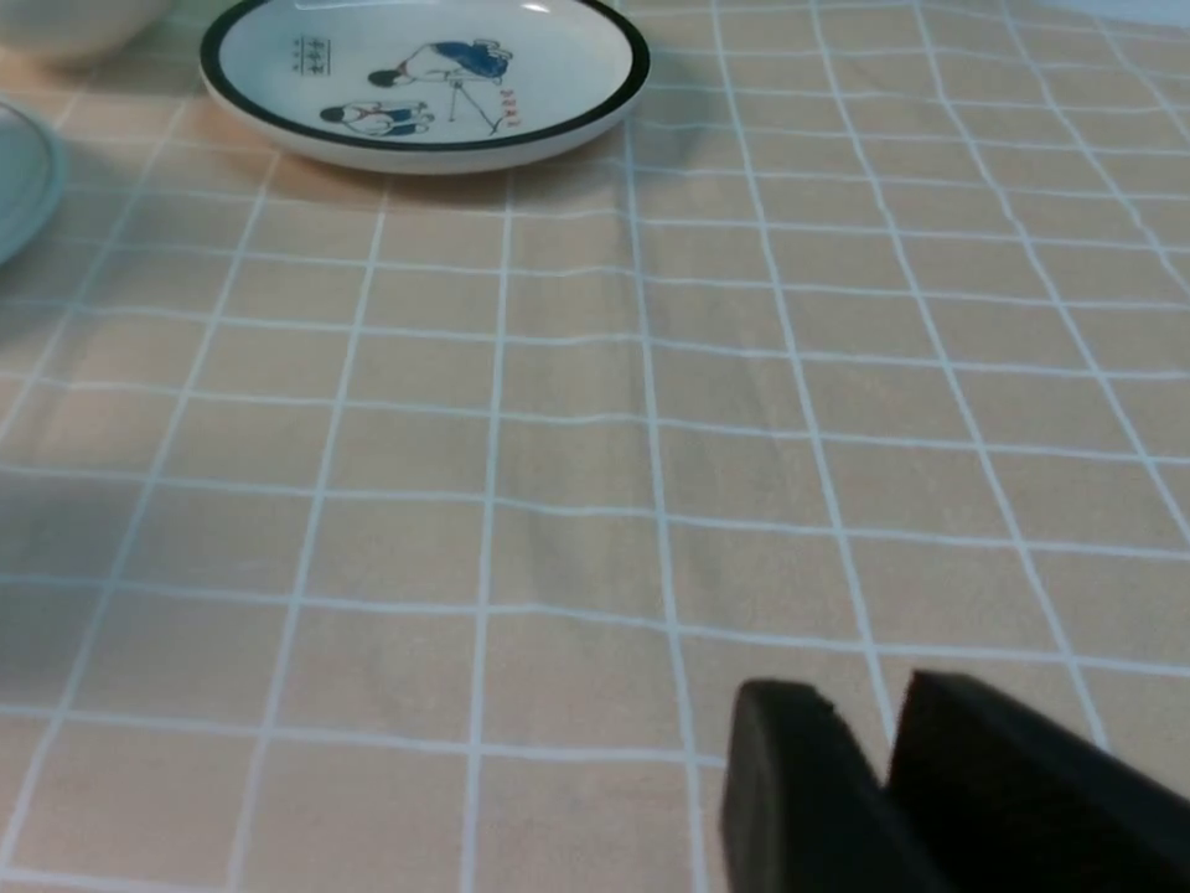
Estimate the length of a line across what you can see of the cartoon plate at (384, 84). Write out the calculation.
True size ~ 17.6 cm
Opposite edges: (208, 87), (641, 87)
Size in the image = 641 - 208 = 433 px
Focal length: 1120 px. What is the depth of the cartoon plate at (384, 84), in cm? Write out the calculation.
Distance from the camera = focal length * true size / size in the image = 1120 * 17.6 / 433 = 45.5 cm
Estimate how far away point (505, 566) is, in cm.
29.9
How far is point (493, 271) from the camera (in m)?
0.402
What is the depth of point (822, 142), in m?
0.478
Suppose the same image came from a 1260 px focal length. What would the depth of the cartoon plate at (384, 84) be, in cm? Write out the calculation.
Distance from the camera = focal length * true size / size in the image = 1260 * 17.6 / 433 = 51.2 cm
